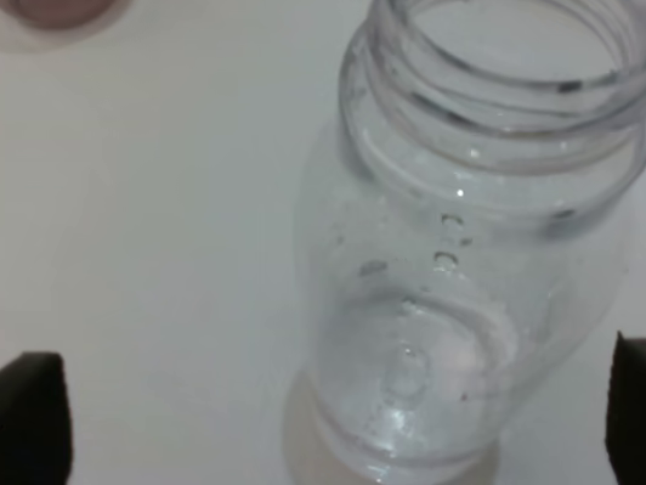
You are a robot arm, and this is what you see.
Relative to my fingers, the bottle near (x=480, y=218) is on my right.
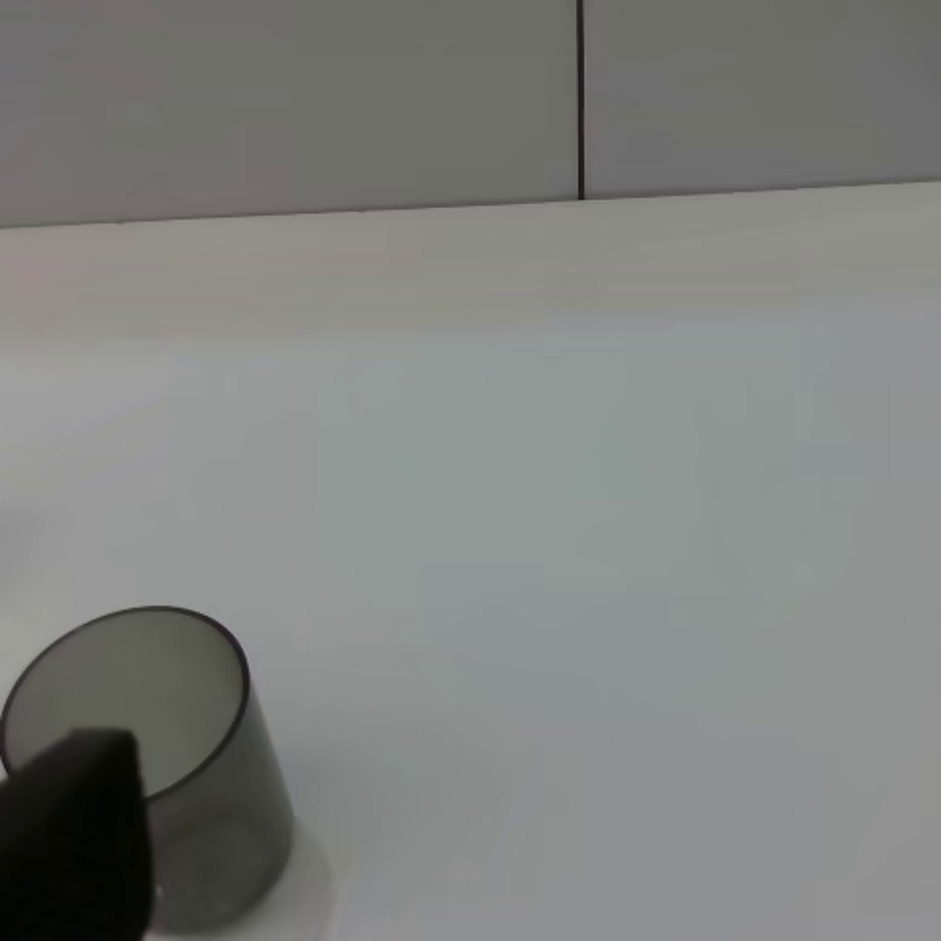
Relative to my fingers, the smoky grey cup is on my left.
